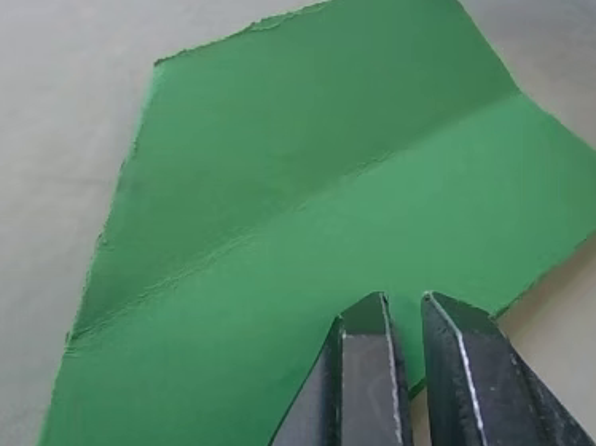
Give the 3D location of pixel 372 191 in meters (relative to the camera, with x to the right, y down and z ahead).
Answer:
(0.014, -0.006, 0.120)

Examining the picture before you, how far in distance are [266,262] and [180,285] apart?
1.5cm

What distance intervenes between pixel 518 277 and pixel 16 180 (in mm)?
92

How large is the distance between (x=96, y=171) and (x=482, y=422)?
0.275 ft

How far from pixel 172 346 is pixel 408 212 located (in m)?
0.050

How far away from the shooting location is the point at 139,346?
3.77 inches

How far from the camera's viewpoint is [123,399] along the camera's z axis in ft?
0.297

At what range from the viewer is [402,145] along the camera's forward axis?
0.127m

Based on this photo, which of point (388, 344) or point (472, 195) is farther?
point (472, 195)

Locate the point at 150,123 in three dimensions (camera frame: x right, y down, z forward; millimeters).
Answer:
(-27, -18, 121)

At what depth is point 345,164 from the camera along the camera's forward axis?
0.122m

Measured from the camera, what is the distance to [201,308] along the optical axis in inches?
3.96

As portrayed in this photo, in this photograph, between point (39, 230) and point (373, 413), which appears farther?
point (39, 230)

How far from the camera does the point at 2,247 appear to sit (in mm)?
108

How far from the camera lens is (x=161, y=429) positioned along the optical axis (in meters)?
0.088

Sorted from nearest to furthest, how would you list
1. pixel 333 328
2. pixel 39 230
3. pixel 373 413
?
1. pixel 373 413
2. pixel 333 328
3. pixel 39 230

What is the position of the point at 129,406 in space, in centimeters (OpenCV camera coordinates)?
(-2.4, 2.6, 9.0)

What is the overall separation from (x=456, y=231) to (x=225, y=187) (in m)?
0.044

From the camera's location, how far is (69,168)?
11.8cm

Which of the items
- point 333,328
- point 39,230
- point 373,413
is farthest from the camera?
point 39,230

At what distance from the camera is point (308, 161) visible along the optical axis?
0.394 feet

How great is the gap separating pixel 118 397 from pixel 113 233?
1.15 inches

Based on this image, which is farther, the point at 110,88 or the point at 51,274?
the point at 110,88
